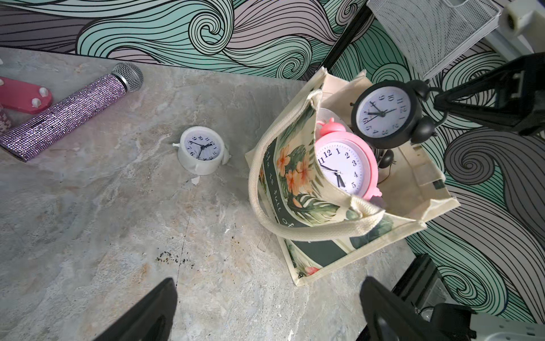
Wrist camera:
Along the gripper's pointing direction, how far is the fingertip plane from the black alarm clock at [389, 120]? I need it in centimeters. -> About 21.7 cm, forward only.
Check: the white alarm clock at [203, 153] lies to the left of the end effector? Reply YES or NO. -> YES
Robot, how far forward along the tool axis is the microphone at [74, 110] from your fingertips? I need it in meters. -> Roughly 0.259 m ahead of the tips.
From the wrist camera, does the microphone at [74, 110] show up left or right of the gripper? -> Confirmed: left.
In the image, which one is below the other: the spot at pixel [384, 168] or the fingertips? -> In the image, the fingertips are below the spot at pixel [384, 168].
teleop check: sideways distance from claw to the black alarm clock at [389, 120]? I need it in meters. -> Around 0.174 m right.
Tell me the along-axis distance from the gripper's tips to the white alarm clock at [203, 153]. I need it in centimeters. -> It's 29.7 cm.
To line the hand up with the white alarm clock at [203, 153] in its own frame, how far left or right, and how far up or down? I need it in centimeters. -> Move 13.1 cm left and 5.0 cm down.
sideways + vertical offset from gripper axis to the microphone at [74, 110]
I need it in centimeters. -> It's 31.6 cm left and 3.5 cm up.
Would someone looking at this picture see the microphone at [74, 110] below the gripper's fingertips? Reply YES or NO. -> NO.
